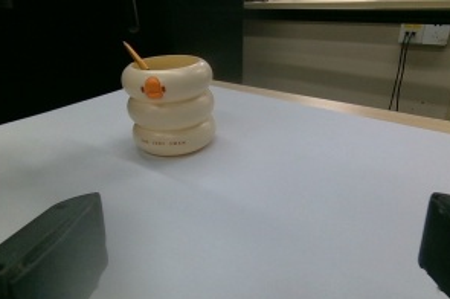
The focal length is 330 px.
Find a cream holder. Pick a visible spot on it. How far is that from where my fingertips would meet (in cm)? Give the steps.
Where the fingertips would meet: pixel (259, 201), depth ≈ 11.2 cm
Cream holder: pixel (167, 89), depth ≈ 34.2 cm
Ahead = object depth − fingertip depth = 34.2 − 11.2 = 23.0 cm
Right of the fingertips ≈ -7.7 cm
Down from the fingertips ≈ -10.3 cm
Total distance = √(ahead² + right² + down²) = √(23.0² + (-7.7)² + (-10.3)²) = 26.4 cm
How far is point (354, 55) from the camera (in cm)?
146.7
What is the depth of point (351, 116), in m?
0.468
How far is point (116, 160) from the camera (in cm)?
39.2
